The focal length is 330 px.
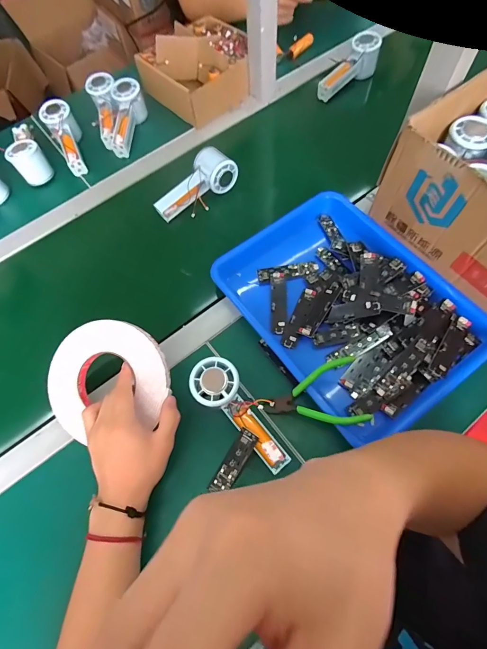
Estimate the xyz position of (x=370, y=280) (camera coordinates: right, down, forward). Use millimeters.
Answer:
(180, -63, 469)

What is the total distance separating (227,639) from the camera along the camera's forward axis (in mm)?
99

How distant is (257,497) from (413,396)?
347 millimetres

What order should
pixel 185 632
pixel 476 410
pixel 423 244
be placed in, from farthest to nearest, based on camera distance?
pixel 423 244 > pixel 476 410 > pixel 185 632

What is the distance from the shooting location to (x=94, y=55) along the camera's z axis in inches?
67.05

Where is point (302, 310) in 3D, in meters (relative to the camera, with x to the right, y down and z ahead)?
(0.085, -0.021, 0.470)

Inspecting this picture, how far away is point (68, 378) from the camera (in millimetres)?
417

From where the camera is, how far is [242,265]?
1.683ft

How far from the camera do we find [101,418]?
0.39 meters

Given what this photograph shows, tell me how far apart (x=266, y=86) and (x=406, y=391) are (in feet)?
2.03

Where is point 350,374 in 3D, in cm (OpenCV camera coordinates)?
(14.0, 6.4, 42.8)

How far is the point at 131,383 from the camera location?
395mm

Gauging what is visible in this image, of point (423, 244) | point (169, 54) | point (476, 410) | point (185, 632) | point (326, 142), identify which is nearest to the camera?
point (185, 632)

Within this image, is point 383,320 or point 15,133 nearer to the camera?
point 383,320

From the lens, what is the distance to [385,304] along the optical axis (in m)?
0.44

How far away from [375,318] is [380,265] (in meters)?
0.08

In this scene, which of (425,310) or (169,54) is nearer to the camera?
(425,310)

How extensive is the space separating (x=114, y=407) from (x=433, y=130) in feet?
1.74

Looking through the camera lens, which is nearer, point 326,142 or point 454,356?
point 454,356

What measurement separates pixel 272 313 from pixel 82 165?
47.5 cm

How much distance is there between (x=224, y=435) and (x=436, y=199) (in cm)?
37.8

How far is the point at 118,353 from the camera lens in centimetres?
41.0

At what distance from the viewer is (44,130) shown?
2.140ft
